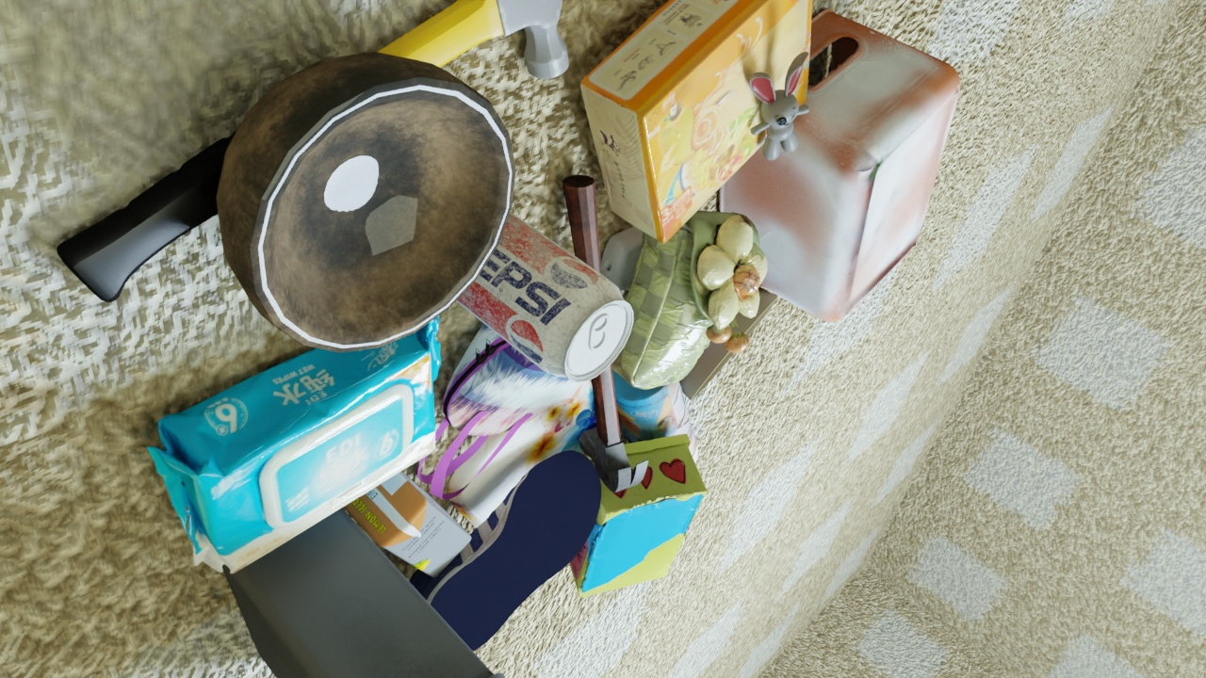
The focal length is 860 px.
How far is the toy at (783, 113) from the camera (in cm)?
67.5
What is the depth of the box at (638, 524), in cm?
96.9
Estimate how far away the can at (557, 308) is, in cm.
61.9
